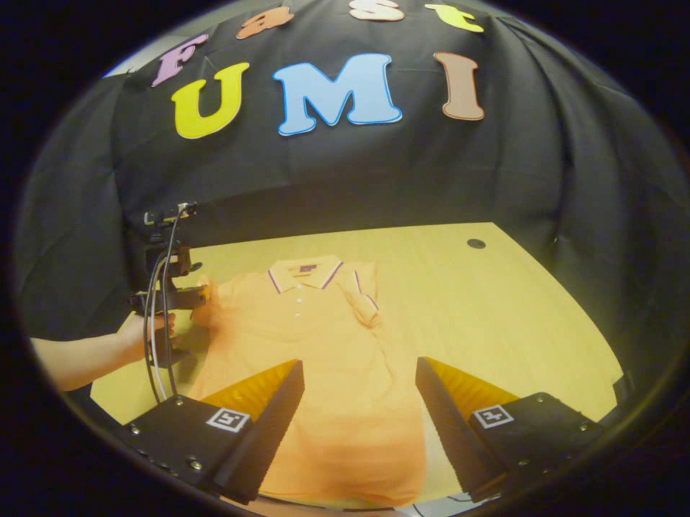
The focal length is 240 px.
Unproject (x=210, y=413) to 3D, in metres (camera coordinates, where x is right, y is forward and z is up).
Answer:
(-0.058, 0.061, -0.072)

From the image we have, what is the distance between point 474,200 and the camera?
625 millimetres

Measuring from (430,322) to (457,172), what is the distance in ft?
1.689

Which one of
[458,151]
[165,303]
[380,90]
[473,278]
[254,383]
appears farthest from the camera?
[458,151]

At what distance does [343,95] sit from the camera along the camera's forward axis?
1.640 ft

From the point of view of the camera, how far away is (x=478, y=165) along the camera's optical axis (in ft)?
1.854

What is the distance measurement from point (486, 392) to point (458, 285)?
0.378 metres

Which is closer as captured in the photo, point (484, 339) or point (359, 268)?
point (484, 339)

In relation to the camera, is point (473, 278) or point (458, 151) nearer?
point (473, 278)

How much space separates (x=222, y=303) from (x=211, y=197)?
0.441 m

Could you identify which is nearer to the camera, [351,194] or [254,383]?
[254,383]

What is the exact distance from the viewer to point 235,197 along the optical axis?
65.8 centimetres

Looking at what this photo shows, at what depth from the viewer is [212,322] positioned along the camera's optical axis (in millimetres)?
379

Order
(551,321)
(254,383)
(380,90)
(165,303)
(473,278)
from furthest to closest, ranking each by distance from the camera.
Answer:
(380,90) → (473,278) → (551,321) → (165,303) → (254,383)

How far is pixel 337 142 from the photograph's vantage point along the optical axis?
1.891ft

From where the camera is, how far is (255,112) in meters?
0.530

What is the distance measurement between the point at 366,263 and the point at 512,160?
1.986ft

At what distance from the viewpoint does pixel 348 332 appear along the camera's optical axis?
0.355 m

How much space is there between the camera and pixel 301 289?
1.514 feet

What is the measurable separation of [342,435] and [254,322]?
0.892 feet

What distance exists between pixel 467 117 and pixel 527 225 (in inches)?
17.90

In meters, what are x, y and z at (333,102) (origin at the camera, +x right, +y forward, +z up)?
(-0.040, 0.514, 0.506)

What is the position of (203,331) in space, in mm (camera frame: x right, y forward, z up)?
(-283, 372, -160)
